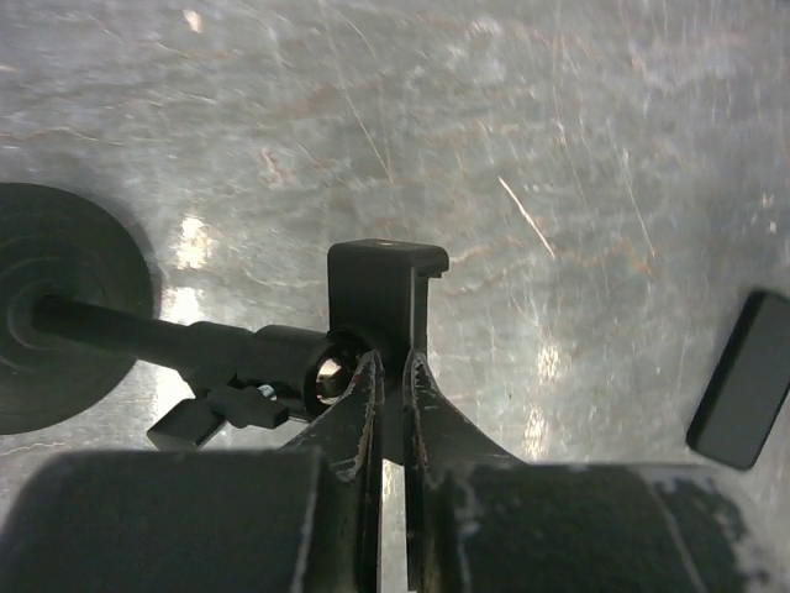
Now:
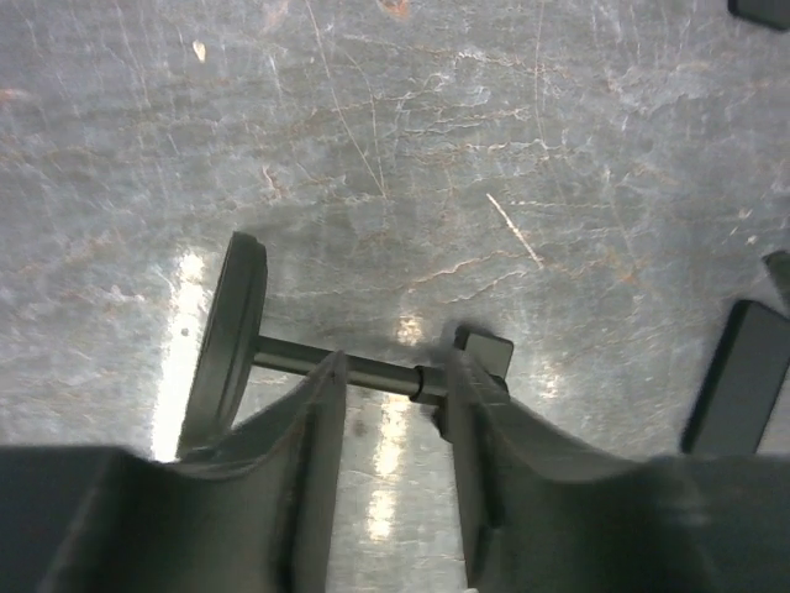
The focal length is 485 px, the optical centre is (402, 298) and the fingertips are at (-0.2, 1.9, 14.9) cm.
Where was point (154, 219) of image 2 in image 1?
[148, 204]
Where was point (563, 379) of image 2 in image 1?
[571, 370]
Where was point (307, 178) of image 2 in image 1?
[310, 160]
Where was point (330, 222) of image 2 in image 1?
[333, 208]
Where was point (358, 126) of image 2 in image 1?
[364, 105]
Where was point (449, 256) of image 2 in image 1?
[458, 243]
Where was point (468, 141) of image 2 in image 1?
[480, 121]
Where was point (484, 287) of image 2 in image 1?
[493, 276]
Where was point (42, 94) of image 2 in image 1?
[24, 69]
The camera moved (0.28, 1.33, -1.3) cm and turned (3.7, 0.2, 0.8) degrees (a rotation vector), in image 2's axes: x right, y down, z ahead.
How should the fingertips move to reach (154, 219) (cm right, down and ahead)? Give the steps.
In image 1: (148, 204)
Lens distortion: small
Without the rotation = (148, 204) rotated by (-3.7, -0.2, -0.8) degrees = (147, 240)
Shift in y = 240 − 219 = 21 px
Pixels from centre = 240 − 298 = -58 px
Depth = (focal length × move down − pixels from centre × move ahead) ÷ shift = (485 × 1.33 − (-58) × (-1.3)) ÷ 21 = (645.05 − 75.4) ÷ 21 = 569.65 ÷ 21 = 27.1 cm
Right of the camera = (x − centre x) × depth ÷ focal length = (154 − 402) × 27.1 ÷ 485 = -13.9 cm
Down from the camera = (y − centre y) × depth ÷ focal length = (219 − 298) × 27.1 ÷ 485 = -4.4 cm
Offset = (right, down, depth) − fingertips = (-13.9, -4.4, 27.1) − (-0.2, 1.9, 14.9) = (-13.7, -6.3, 12.2) cm
If I closed now, would that point be between the fingertips? no
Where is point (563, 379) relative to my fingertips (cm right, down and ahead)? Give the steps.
In image 1: (571, 370)
Lens distortion: small
Without the rotation = (571, 370) rotated by (-3.7, -0.2, -0.8) degrees = (572, 400)
Shift in y = 400 − 379 = 21 px
Pixels from centre = 400 − 298 = 102 px
Depth = (focal length × move down − pixels from centre × move ahead) ÷ shift = (485 × 1.33 − 102 × (-1.3)) ÷ 21 = (645.05 − (-132.6)) ÷ 21 = 777.65 ÷ 21 = 37.0 cm
Right of the camera ≈ 12.4 cm
Down from the camera ≈ 6.3 cm
Offset = (right, down, depth) − fingertips = (12.4, 6.3, 37.0) − (-0.2, 1.9, 14.9) = (12.6, 4.4, 22.1) cm
If I closed now, would that point be between the fingertips? no
